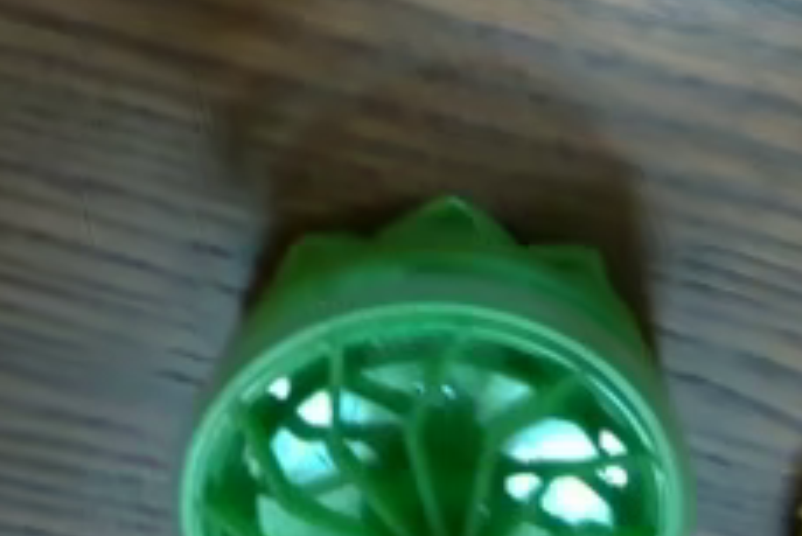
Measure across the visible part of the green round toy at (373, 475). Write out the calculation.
Real span ≈ 4.9 cm
Endpoints: (186, 529), (664, 392)
Span in pixels = √((664 − 186)² + (529 − 392)²) = 497 px
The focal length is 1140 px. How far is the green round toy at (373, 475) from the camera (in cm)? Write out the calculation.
Depth = focal length × real span / span in pixels = 1140 × 4.9 / 497 = 11.2 cm
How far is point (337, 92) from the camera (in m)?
0.120
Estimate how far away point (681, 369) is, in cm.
13.4
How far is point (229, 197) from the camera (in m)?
0.125
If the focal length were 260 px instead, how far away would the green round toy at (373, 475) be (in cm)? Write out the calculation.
Depth = focal length × real span / span in pixels = 260 × 4.9 / 497 = 2.6 cm
